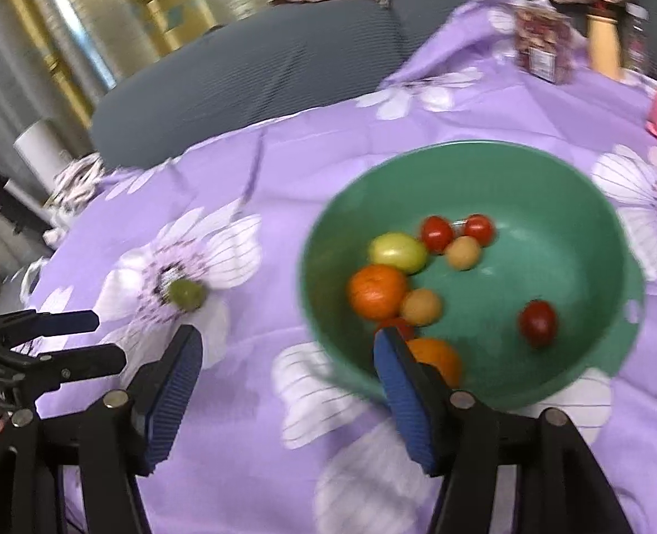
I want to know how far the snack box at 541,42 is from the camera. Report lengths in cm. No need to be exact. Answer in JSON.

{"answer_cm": 38}

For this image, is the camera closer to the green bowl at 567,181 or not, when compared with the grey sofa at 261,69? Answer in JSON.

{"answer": true}

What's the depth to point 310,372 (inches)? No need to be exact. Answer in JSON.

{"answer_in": 8}

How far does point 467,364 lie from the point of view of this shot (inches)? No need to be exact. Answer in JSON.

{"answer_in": 8}

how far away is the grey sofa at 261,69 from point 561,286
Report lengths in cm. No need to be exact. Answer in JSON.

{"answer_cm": 61}

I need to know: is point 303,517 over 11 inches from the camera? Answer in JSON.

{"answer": false}

